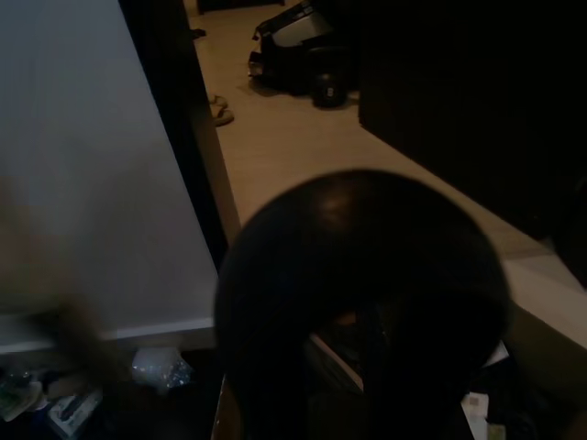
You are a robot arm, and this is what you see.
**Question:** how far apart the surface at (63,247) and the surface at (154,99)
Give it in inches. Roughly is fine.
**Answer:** The Euclidean distance from the surface at (63,247) to the surface at (154,99) measures 11 inches.

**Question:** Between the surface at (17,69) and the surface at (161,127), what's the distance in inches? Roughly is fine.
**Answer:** The vector from the surface at (17,69) to the surface at (161,127) has a length of 6 inches.

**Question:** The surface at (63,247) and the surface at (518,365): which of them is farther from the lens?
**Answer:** Of the surface at (63,247) and the surface at (518,365), the one with the larger depth is the surface at (518,365).

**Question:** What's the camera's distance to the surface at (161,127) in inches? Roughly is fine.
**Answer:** The surface at (161,127) appears at a camera distance of 17 inches.

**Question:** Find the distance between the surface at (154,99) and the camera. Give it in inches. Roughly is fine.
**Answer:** The surface at (154,99) is at a depth of 16 inches.

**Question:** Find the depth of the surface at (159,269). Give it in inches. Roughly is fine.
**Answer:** The z-distance from the camera to the surface at (159,269) is 23 inches.

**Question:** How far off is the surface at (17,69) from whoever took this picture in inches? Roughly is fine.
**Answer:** The surface at (17,69) is at a depth of 15 inches.

